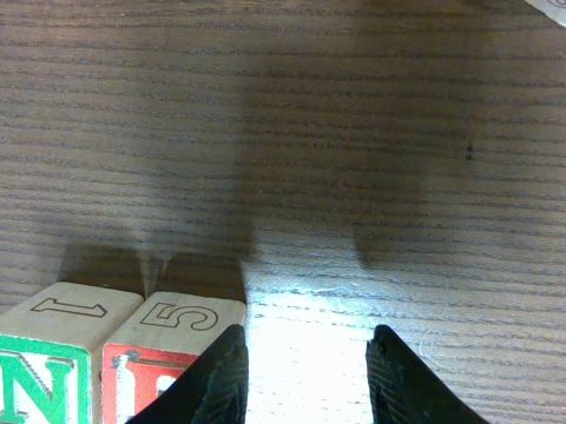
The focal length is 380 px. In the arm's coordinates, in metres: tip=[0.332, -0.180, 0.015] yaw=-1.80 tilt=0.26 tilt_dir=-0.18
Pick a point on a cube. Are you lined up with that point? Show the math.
Cube: pixel (38, 345)
Going straight down, the gripper lands at: (302, 305)
Error right in the image ≈ -0.063 m
Error up in the image ≈ 0.002 m
Image right, in the arm's axes = (cos(yaw), sin(yaw)) = (cos(-1.80), sin(-1.80)) = (-0.227, -0.974)
Image up, in the arm's axes = (-sin(yaw), cos(yaw)) = (0.974, -0.227)
Move = error right × image right + error up × image up = -0.063 × (-0.227, -0.974) + 0.002 × (0.974, -0.227) = (0.016, 0.061) m
Target = tip + move = (0.332, -0.180) + (0.016, 0.061) = (0.348, -0.119) m
Length of the move = √(0.016² + 0.061²) = 0.063 m
Lined up (within 0.02 m)? 0.063 ≥ 0.02, so no
